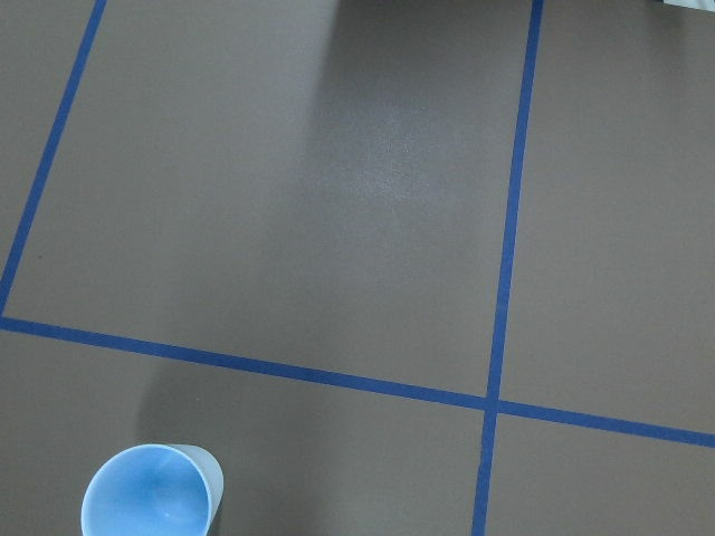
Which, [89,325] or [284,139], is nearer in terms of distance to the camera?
[89,325]

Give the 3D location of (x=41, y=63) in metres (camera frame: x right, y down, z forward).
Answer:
(-0.280, -0.180, 0.455)

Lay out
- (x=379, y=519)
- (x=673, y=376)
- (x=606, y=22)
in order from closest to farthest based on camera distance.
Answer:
(x=379, y=519), (x=673, y=376), (x=606, y=22)

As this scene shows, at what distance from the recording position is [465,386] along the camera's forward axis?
0.414 meters

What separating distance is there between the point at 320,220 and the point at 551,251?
0.653 feet

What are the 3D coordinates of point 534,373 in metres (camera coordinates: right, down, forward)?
(0.144, 0.087, 0.418)

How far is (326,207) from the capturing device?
440 millimetres

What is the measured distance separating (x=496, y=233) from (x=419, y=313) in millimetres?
97

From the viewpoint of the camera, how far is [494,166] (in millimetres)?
454

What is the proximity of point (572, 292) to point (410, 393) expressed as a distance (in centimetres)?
16.2

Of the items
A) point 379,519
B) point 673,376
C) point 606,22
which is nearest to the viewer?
point 379,519

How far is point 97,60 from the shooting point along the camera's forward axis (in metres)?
0.458

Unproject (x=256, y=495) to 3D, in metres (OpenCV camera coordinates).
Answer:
(-0.077, 0.174, 0.390)

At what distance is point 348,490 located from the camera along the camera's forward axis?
39.4 cm

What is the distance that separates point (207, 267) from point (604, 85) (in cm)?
39.4

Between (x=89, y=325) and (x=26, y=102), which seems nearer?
(x=89, y=325)

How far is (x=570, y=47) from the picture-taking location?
48.3 cm

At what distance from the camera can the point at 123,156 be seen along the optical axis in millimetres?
441

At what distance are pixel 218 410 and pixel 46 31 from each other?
372 mm

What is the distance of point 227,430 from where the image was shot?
0.399 m

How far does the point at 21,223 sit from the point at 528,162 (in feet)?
1.425

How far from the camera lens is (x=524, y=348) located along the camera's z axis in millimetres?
422

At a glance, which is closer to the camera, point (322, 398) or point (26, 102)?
point (322, 398)
